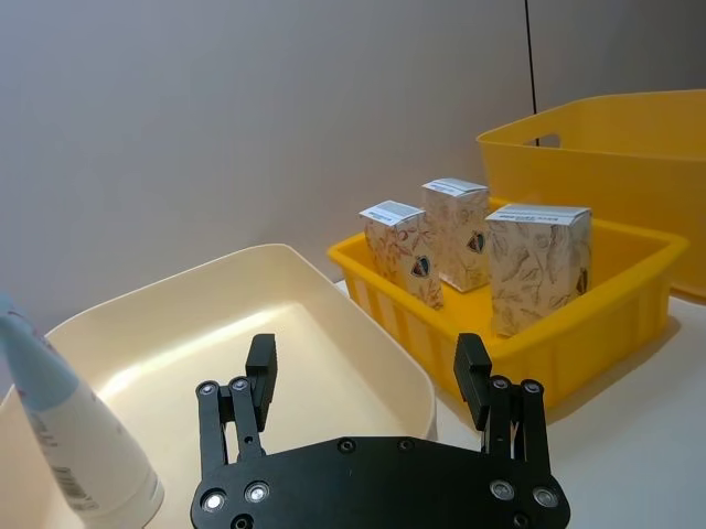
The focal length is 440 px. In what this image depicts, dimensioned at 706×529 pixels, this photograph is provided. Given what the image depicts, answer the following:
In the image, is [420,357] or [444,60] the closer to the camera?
[420,357]

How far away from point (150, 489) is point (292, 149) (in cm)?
33.5

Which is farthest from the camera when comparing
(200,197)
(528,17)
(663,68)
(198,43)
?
(663,68)

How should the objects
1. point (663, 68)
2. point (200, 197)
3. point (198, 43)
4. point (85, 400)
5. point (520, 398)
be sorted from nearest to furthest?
1. point (520, 398)
2. point (85, 400)
3. point (198, 43)
4. point (200, 197)
5. point (663, 68)

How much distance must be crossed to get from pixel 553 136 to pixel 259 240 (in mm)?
409

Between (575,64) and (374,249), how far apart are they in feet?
1.365

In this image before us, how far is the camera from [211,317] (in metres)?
0.469

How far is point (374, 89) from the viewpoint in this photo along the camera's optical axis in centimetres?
48.0

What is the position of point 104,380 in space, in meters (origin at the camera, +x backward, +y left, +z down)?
(-0.428, 0.246, 0.114)

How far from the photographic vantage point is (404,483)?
0.380 feet

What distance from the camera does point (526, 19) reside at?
0.531 metres

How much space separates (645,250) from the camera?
308mm

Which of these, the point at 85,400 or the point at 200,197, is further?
the point at 200,197

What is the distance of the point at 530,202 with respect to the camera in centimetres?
45.8

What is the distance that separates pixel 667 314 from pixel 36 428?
1.388 feet

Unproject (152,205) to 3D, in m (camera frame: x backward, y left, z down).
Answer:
(-0.427, 0.197, -0.060)

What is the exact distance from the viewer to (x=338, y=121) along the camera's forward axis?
0.475 meters

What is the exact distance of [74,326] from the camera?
0.416m

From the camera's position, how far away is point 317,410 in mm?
334

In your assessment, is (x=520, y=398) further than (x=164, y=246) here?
No

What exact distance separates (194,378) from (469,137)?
426 millimetres

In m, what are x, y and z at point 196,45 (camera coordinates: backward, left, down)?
(-0.400, 0.144, -0.205)

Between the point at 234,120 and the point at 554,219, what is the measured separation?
1.029ft
